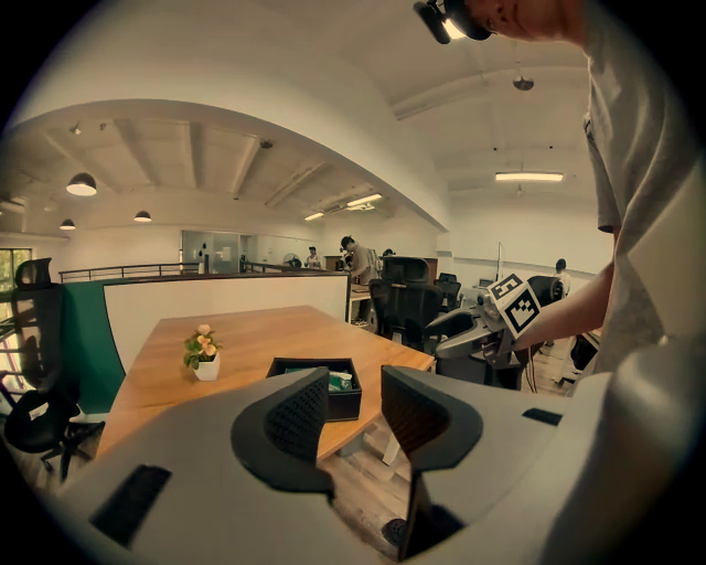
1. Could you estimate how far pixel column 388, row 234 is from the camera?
16.0 feet
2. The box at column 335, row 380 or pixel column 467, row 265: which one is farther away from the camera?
Pixel column 467, row 265
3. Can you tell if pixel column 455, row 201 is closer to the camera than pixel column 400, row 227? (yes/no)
Yes
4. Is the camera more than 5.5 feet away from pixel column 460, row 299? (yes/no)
Yes
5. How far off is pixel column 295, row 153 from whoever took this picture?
9.9 feet
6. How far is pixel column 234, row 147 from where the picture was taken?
8.5 feet
